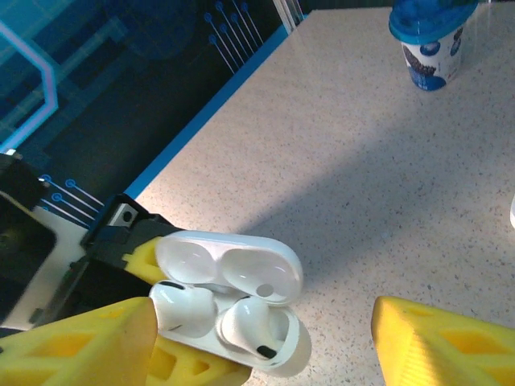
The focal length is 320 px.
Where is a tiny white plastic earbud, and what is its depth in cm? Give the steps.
Pixel: (187, 310)
Opposite edges: (177, 331), (186, 286)
Size in the image = √((186 − 177)² + (331 − 286)²) = 46 px
Actual size ≈ 1.6 cm
Depth = focal length × actual size / size in the image = 320 × 1.6 / 46 = 11.1 cm
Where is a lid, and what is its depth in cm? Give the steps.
Pixel: (419, 22)
Opposite edges: (389, 22), (464, 22)
Size in the image = 464 − 389 = 75 px
Actual size ≈ 8.6 cm
Depth = focal length × actual size / size in the image = 320 × 8.6 / 75 = 36.7 cm
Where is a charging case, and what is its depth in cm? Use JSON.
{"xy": [236, 265], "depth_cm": 10.7}
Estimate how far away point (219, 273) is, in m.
0.111
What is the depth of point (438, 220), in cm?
33.9
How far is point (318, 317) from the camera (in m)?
0.341
